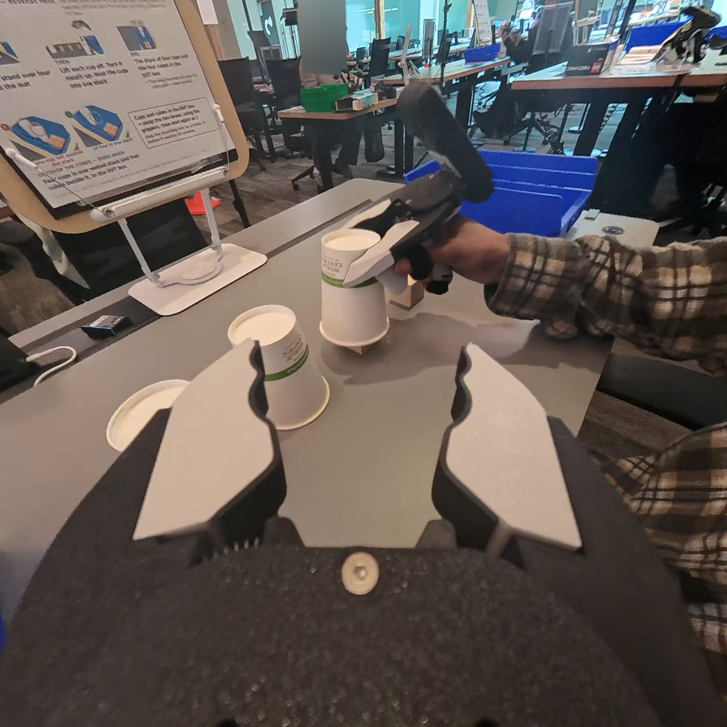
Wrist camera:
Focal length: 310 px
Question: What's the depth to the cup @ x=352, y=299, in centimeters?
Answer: 32.6

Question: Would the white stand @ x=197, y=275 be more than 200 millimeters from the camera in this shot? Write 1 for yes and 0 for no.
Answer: 1

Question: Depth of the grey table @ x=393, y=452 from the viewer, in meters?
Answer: 0.302

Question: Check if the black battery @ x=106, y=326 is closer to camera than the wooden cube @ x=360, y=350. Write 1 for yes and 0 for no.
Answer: 0

